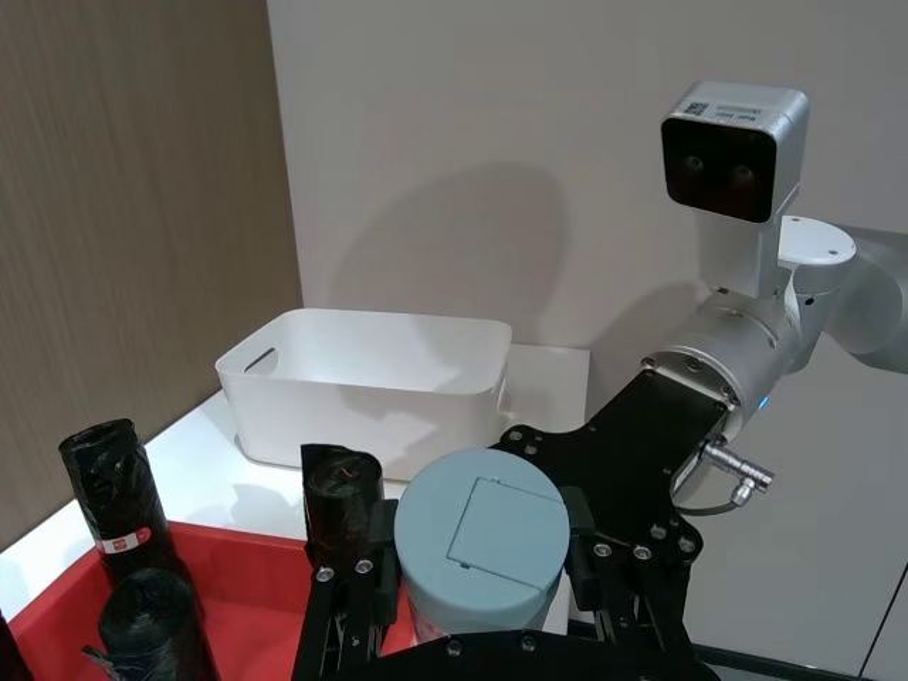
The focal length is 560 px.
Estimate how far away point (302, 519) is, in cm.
53.2
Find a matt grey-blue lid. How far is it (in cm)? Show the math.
Location: (480, 524)
Opposite edges: (397, 545), (568, 534)
Apparent size = sqrt((568 - 397)^2 + (545 - 534)^2) = 171 px
Actual size ≈ 5.0 cm
Distance = focal length * actual size / apparent size = 560 * 5.0 / 171 = 16.4 cm
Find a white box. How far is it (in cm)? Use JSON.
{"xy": [355, 393], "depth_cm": 53.8}
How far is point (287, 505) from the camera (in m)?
0.55
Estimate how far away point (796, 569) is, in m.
0.93
